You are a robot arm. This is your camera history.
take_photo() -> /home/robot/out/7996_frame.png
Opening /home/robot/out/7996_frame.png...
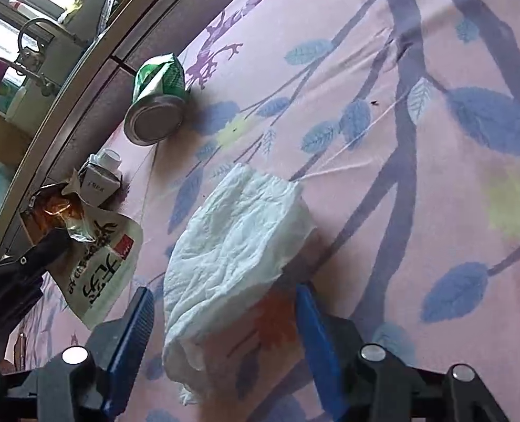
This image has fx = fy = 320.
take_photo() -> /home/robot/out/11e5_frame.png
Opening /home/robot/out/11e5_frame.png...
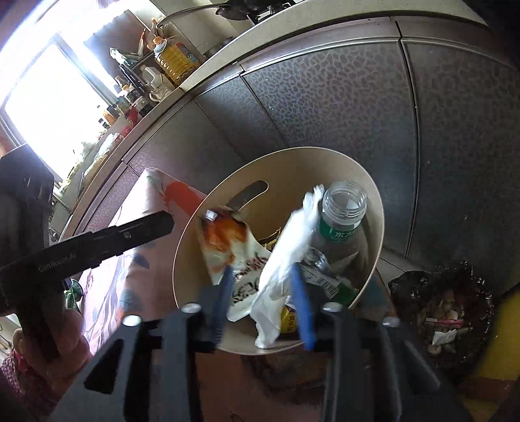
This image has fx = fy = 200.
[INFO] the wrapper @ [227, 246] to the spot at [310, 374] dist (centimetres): 25.4
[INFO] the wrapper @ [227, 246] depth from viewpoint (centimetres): 20.9
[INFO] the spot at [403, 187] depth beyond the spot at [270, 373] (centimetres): 7.7
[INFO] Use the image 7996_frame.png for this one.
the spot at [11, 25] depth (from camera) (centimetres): 88.1
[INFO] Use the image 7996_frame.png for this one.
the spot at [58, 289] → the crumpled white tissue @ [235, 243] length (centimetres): 39.0
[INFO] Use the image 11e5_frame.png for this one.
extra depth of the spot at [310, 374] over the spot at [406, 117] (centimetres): 3.3
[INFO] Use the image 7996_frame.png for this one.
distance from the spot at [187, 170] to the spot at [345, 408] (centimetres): 21.8
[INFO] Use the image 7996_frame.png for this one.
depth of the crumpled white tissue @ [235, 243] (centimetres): 14.0
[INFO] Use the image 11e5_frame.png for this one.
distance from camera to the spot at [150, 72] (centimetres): 71.9
